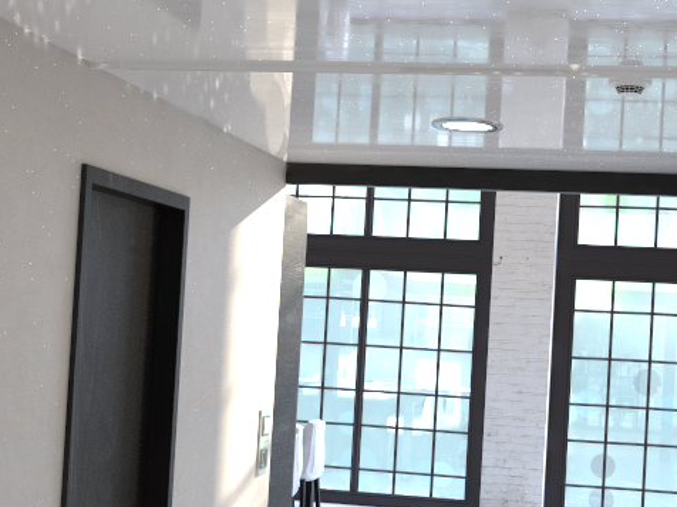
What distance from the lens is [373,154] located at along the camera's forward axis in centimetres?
472

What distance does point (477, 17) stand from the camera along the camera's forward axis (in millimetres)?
2617

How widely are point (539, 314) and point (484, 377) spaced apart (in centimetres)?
82

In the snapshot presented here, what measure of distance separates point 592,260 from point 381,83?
27.0 ft

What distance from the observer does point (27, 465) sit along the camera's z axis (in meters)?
3.10

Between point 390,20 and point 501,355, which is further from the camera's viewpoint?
point 501,355

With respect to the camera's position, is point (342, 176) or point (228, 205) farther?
point (342, 176)

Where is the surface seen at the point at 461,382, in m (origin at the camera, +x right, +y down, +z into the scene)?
(1.14, 1.19, 11.56)

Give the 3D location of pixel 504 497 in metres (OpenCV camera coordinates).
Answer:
(1.47, 2.17, 11.07)

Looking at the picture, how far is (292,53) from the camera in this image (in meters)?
3.08

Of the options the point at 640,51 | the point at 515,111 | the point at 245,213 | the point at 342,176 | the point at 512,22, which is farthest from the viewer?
the point at 342,176

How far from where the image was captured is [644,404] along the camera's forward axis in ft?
36.6

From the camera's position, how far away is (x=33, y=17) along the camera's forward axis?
2.89 meters

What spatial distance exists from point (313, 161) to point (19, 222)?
6.99 feet

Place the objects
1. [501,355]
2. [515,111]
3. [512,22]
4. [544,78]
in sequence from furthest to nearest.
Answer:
[501,355] > [515,111] > [544,78] > [512,22]

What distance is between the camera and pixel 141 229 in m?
3.87

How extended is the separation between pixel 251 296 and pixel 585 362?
709 cm

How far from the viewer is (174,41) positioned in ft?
9.98

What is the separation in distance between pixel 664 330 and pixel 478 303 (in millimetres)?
1697

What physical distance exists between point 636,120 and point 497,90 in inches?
21.4

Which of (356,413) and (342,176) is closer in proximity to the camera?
(342,176)

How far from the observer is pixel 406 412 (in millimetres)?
11663

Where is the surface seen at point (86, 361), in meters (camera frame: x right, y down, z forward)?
(-0.70, 0.30, 3.53)
